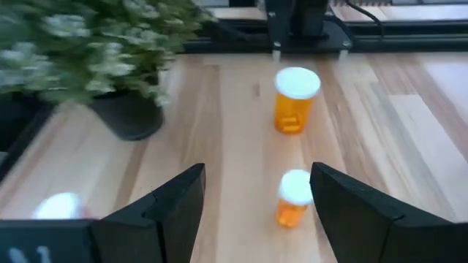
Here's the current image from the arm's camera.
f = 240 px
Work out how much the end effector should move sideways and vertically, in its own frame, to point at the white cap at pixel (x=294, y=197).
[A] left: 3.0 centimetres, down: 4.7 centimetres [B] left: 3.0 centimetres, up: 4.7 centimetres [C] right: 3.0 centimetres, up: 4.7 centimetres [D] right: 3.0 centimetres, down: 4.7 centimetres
D
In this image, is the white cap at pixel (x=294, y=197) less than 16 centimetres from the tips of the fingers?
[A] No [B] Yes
B
